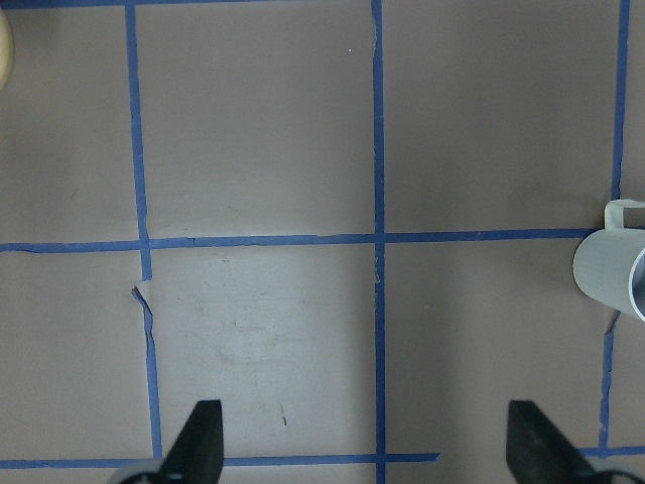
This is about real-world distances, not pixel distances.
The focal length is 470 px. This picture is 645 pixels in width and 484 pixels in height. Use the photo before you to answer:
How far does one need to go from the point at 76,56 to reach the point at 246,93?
170 mm

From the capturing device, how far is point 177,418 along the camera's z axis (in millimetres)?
499

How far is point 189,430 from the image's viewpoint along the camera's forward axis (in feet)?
0.411

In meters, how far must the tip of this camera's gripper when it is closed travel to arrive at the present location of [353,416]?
0.362

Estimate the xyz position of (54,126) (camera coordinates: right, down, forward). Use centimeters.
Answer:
(-26.8, -11.7, 46.3)

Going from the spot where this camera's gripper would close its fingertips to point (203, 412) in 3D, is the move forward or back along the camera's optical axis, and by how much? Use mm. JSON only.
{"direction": "back", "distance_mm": 25}

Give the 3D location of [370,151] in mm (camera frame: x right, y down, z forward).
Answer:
(45, -92, 468)

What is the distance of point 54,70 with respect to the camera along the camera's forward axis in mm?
457

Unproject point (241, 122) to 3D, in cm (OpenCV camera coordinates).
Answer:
(-8.3, -12.0, 46.4)

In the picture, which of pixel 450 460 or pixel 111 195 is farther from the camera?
pixel 450 460

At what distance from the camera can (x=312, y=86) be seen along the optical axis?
1.510 feet

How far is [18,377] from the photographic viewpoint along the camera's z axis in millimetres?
493

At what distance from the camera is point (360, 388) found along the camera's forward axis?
19.51 inches

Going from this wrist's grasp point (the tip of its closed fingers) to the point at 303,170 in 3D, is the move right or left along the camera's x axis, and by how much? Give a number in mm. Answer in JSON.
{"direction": "left", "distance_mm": 34}

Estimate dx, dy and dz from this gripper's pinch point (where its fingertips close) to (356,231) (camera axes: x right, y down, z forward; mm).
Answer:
(19, -70, 316)

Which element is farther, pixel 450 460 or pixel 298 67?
pixel 450 460

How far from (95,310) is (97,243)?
0.070 m

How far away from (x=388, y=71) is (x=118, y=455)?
1.613 feet

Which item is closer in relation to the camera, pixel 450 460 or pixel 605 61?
pixel 605 61

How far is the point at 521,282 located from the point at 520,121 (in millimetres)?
163

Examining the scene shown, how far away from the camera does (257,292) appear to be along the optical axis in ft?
1.586

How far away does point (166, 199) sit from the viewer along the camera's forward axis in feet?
1.549

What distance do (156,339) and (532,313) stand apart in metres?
0.393

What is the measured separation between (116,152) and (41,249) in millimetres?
127

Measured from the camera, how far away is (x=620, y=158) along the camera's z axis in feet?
1.541
